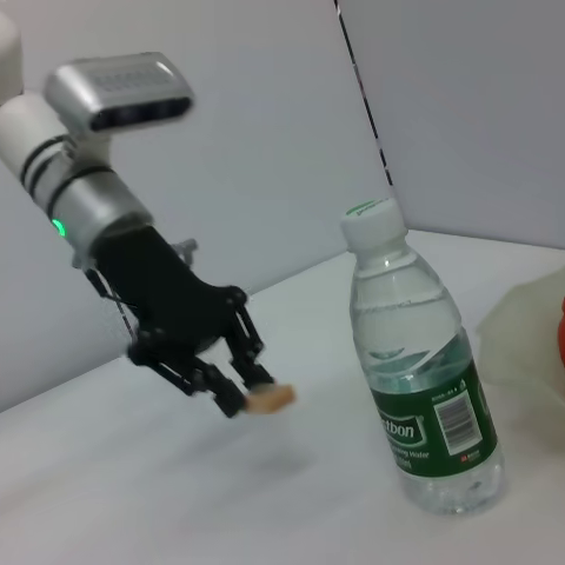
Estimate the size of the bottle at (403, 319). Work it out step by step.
Actual size ≈ 18.2 cm
Endpoints: (363, 203), (470, 511)
Size in pixels = √((470 - 363)² + (511 - 203)²) = 326 px
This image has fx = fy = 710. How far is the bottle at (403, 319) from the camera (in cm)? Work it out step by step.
Depth = focal length × actual size / size in pixels = 710 × 18.2 / 326 = 39.6 cm
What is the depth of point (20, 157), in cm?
46.7
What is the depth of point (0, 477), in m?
0.680
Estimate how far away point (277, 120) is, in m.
0.925
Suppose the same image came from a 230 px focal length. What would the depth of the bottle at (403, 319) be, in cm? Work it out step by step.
Depth = focal length × actual size / size in pixels = 230 × 18.2 / 326 = 12.8 cm
